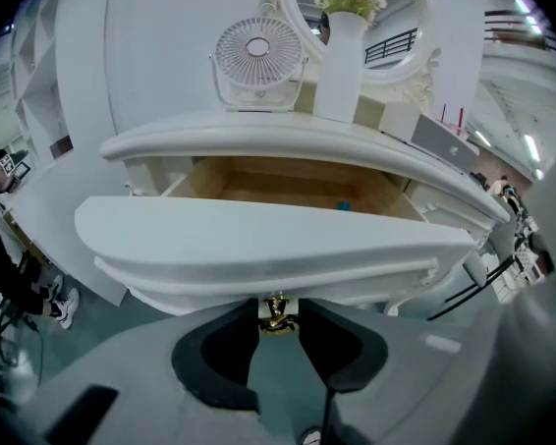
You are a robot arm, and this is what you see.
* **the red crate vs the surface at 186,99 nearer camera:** Not found.
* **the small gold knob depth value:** 91mm.
